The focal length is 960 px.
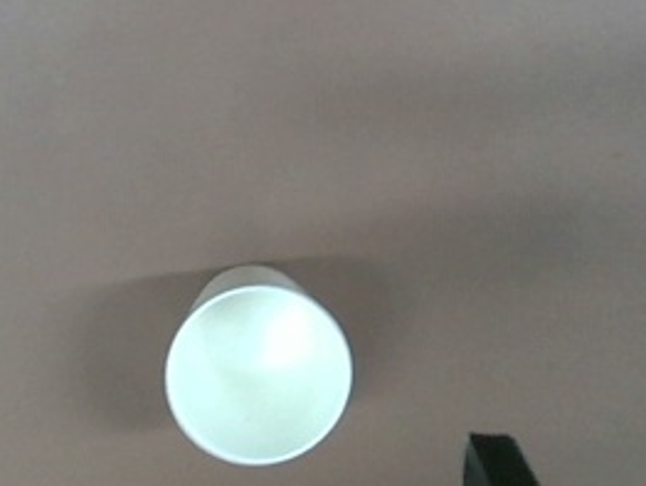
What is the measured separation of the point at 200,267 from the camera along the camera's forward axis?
0.48m

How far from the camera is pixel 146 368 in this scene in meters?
0.48

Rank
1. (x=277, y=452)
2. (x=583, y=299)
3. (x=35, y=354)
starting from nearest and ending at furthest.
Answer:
1. (x=277, y=452)
2. (x=35, y=354)
3. (x=583, y=299)

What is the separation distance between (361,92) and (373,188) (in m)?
0.05

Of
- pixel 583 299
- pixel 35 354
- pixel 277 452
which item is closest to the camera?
pixel 277 452

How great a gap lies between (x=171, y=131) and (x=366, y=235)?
11.1cm

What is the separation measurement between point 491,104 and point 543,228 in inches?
2.74

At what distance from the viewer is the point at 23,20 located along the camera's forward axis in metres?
0.44

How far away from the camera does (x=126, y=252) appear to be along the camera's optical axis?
0.47 metres

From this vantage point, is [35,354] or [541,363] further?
[541,363]

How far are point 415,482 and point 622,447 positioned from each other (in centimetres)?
11.2

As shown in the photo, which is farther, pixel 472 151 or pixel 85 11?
pixel 472 151

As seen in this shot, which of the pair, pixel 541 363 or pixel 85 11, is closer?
pixel 85 11

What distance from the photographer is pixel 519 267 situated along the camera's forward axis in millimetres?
505

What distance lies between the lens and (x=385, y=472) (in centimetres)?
51.6

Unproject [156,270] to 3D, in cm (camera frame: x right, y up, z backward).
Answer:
(-8.3, -1.3, -47.5)

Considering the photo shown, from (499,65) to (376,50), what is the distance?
0.06 meters

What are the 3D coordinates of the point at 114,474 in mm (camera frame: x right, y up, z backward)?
(-106, -116, -493)

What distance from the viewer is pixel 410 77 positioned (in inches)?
18.72

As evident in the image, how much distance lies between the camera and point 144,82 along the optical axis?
0.46m

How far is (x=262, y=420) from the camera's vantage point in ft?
1.39

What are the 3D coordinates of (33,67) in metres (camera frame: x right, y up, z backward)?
(-0.140, 0.084, -0.445)
